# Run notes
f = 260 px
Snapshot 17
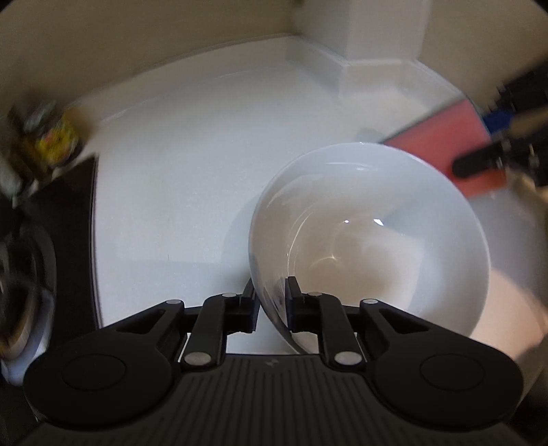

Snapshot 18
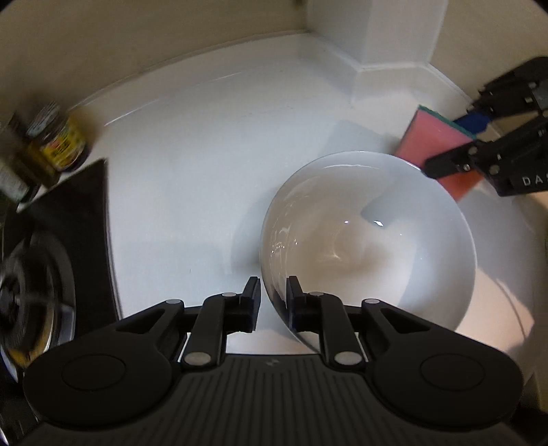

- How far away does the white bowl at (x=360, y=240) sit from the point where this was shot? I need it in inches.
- roughly 7.8 inches
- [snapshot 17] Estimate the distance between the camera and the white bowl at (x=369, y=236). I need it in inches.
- roughly 7.7 inches
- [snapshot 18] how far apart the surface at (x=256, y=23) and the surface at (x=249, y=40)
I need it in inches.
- roughly 1.3 inches
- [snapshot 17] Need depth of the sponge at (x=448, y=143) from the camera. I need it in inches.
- roughly 5.7 inches
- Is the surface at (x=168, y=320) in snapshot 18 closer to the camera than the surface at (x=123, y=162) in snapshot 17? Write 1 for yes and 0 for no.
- 1
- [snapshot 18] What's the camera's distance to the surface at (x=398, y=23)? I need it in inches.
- roughly 9.0 inches
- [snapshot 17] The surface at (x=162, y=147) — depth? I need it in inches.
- roughly 11.6 inches
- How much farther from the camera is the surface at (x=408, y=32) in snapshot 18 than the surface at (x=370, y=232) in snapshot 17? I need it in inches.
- 1.9 inches
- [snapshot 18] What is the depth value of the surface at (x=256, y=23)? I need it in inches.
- roughly 12.0 inches
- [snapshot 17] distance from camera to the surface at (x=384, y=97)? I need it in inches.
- roughly 13.4 inches
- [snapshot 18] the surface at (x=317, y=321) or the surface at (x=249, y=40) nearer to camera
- the surface at (x=317, y=321)
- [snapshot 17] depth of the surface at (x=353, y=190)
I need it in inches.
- roughly 7.2 inches
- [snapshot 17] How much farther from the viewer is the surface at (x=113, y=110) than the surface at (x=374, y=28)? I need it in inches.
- roughly 2.8 inches
